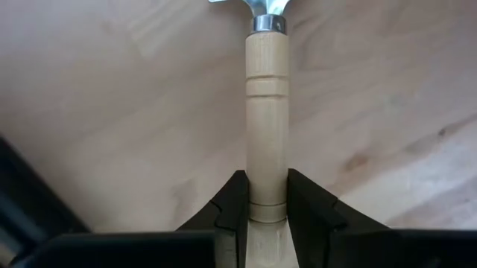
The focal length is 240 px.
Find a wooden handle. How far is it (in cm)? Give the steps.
Pixel: (267, 43)
Opposite edges: (267, 32), (267, 222)
Size in the image = 222 - 32 = 190 px
Real size ~ 7.1 cm
Depth = focal length * real size / size in the image = 240 * 7.1 / 190 = 9.0 cm
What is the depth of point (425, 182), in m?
0.154
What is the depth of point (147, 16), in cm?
10.9
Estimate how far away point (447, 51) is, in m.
0.128
